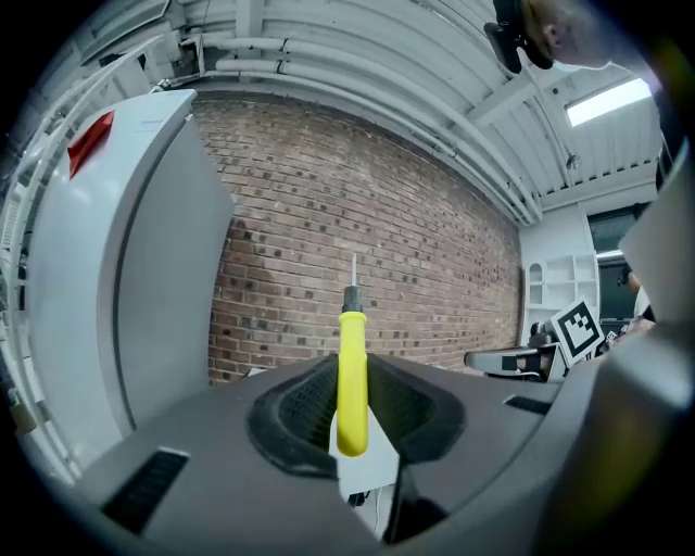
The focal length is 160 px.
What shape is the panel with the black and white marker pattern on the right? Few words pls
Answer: Square, tilted
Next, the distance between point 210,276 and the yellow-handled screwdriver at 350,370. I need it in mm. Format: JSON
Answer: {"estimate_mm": 693}
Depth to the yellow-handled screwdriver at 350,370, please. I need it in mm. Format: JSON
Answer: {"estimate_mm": 93}
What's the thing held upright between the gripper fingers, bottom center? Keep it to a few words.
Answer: A yellow-handled screwdriver
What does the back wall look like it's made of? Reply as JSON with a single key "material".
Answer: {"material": "brick"}
